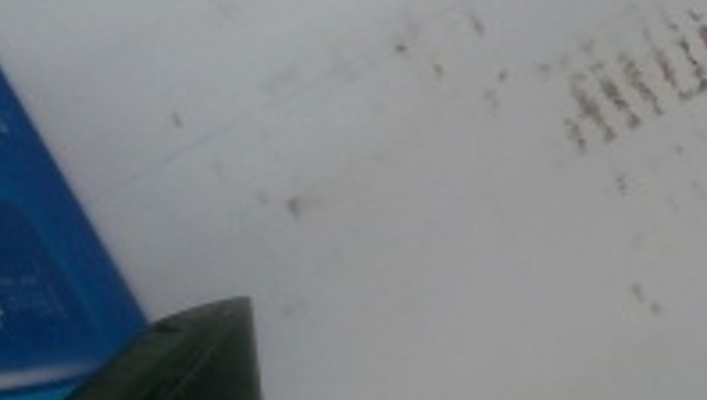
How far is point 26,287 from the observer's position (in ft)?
0.81

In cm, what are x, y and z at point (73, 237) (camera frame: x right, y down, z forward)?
(-9.5, 1.4, 28.8)

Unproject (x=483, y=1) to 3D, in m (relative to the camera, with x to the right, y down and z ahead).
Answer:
(0.049, -0.073, 0.293)

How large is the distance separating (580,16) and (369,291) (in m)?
0.13

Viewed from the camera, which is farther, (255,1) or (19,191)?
(255,1)

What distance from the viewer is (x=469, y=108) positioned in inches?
11.49

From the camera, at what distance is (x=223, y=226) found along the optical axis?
0.990 ft

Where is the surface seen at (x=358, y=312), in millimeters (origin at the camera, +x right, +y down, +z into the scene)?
(3, 42, 294)

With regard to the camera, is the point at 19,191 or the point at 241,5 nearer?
the point at 19,191

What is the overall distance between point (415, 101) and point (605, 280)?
98 mm

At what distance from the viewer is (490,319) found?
0.29 m

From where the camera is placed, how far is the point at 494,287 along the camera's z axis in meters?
0.29

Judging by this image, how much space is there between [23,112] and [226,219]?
0.08 m

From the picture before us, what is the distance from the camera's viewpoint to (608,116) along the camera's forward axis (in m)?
0.28

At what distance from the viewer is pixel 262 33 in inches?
11.95

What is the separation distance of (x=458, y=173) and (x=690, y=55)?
0.10 metres

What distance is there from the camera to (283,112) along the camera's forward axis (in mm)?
301

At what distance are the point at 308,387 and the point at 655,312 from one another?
0.443 feet

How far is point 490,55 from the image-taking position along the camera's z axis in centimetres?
29.2

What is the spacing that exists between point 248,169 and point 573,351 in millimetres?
140
